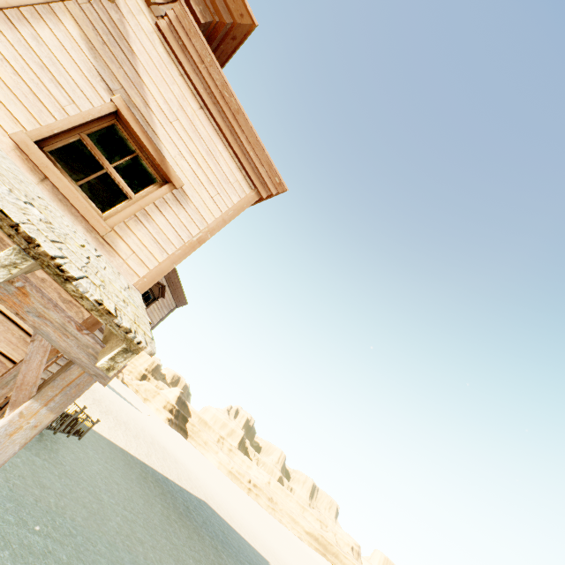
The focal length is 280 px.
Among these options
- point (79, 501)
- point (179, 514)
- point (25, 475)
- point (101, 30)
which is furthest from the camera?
point (179, 514)

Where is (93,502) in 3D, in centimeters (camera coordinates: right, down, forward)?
(-589, 685, 879)

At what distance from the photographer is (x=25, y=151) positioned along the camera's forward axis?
3.01 metres

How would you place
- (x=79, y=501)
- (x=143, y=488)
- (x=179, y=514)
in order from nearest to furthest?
(x=79, y=501) < (x=143, y=488) < (x=179, y=514)

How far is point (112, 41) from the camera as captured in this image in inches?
144

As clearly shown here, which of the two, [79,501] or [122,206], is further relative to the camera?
[79,501]

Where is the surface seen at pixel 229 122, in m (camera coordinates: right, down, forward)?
(-0.86, -2.62, 4.62)

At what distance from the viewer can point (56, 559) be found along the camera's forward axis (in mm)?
5664

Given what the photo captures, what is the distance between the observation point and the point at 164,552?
959 cm

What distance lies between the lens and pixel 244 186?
4.89 metres

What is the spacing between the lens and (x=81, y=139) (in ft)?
11.4

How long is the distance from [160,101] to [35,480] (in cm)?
979

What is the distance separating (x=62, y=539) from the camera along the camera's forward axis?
6.27 metres

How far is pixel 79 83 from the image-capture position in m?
3.39

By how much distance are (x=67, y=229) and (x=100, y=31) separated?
115 inches

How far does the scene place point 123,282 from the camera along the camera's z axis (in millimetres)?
3084

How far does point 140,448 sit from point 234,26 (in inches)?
1040

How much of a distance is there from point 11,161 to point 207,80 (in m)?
2.86

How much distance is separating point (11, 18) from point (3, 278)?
3.65 m

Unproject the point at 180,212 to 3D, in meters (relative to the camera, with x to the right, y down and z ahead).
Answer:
(-1.49, -1.03, 4.14)

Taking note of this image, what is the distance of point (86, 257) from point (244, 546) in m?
25.8

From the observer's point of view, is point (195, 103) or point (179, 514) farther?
point (179, 514)

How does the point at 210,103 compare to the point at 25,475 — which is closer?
the point at 210,103
